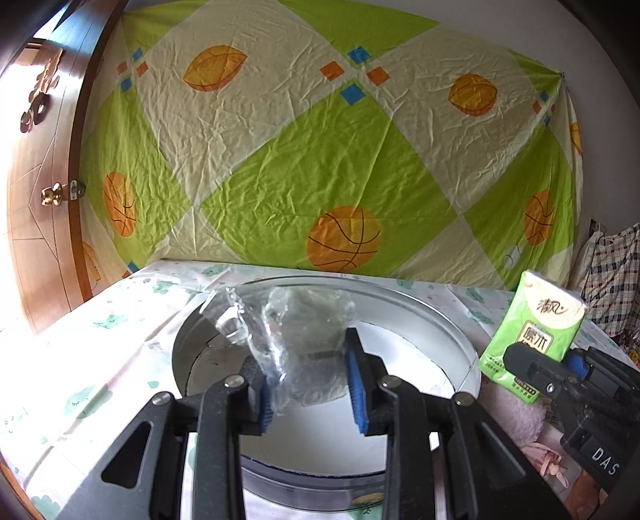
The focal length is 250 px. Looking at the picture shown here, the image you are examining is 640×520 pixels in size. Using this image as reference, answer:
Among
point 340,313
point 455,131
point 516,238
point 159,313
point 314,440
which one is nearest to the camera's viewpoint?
point 340,313

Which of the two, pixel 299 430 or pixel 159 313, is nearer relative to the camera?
pixel 299 430

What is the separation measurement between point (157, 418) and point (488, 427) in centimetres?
10.1

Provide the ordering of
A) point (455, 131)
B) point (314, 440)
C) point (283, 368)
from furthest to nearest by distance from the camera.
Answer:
point (455, 131) → point (314, 440) → point (283, 368)

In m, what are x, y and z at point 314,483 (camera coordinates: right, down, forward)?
(0.001, 0.098, 0.084)

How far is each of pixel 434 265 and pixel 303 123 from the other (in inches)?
16.19

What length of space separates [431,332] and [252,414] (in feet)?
0.80

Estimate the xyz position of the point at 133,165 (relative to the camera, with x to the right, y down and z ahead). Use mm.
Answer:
(-420, -252, 414)

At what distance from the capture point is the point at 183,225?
0.47 meters

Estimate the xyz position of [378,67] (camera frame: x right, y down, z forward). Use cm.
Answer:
(12.8, -40.3, 33.9)

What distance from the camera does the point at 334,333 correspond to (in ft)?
0.36

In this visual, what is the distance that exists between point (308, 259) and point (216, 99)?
0.39 m

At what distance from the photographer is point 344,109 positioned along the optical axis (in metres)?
0.38

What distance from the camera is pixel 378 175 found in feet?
1.38

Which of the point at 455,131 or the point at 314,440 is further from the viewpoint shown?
the point at 455,131

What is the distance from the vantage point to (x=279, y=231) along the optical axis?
18.70 inches

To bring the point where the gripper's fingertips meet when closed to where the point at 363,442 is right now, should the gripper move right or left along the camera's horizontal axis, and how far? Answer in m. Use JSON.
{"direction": "right", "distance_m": 0.041}

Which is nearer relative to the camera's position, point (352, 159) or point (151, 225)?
point (352, 159)

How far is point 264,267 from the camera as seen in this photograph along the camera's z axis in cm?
51.7

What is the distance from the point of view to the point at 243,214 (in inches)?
18.19

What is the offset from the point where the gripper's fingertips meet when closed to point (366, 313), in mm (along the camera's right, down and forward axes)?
(73, 20, 193)

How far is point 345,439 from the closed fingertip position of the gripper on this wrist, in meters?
0.10

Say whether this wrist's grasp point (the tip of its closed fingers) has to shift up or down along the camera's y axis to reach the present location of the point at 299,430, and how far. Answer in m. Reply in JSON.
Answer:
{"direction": "down", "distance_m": 0.092}

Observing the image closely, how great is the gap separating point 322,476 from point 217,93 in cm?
57.1

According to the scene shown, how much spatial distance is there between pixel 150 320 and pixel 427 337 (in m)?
0.37

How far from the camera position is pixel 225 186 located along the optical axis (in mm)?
439

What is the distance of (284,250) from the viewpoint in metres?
0.49
